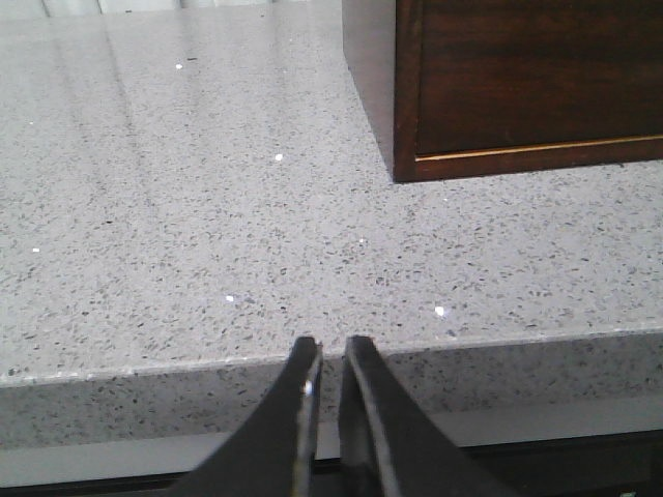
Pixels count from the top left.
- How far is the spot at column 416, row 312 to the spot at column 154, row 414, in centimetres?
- Around 10.6cm, point to point.
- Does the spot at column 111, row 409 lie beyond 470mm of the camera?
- no
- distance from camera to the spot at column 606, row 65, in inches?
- About 9.8in from the camera.
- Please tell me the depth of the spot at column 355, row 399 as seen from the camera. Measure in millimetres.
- Close to 88mm.
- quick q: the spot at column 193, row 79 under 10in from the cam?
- no
